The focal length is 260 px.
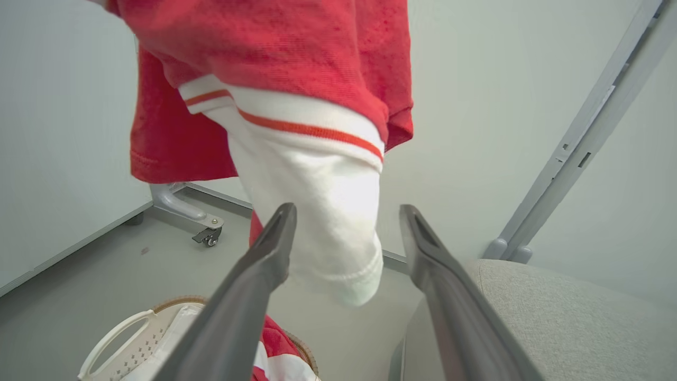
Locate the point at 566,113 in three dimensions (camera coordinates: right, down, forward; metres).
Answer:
(0.470, -0.157, 0.515)

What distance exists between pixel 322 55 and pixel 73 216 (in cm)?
71.4

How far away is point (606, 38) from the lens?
44.6cm

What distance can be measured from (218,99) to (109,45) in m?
0.61

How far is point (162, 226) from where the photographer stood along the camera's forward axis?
77.6 centimetres

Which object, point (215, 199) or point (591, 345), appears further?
point (215, 199)

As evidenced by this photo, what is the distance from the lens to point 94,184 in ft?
1.83

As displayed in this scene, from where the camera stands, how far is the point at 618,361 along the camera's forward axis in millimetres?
257

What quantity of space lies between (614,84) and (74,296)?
1206mm

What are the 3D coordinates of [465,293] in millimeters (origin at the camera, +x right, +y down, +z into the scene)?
(33, 27, 67)

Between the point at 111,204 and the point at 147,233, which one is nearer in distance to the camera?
the point at 111,204

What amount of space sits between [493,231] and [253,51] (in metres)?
0.73

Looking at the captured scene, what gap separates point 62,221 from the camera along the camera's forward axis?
51.1 cm

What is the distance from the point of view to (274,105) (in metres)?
0.10

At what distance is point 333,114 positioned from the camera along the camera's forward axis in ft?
0.36

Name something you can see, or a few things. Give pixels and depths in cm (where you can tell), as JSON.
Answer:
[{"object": "seat", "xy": [555, 318], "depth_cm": 30.6}, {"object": "basket", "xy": [121, 338]}]

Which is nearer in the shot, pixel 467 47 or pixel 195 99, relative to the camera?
pixel 195 99

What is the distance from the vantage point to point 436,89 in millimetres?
557
